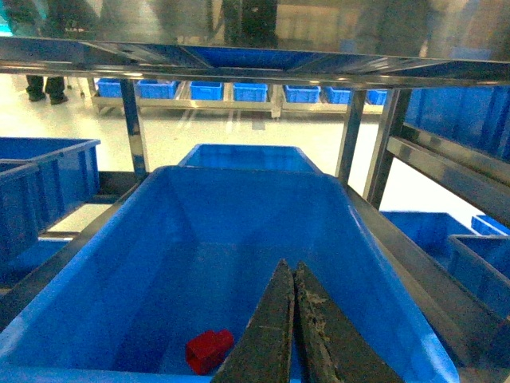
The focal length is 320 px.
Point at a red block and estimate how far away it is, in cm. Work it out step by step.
Location: (209, 349)
Edge pixels: (188, 364), (231, 333)
Size in the image = √((231 - 188)² + (364 - 333)²) = 53 px
True size ≈ 6.1 cm
Depth = focal length · true size / size in the image = 320 · 6.1 / 53 = 36.8 cm
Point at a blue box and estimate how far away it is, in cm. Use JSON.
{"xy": [120, 264], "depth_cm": 40.1}
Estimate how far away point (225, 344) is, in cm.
39.3
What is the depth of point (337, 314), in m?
0.075
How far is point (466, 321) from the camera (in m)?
0.470
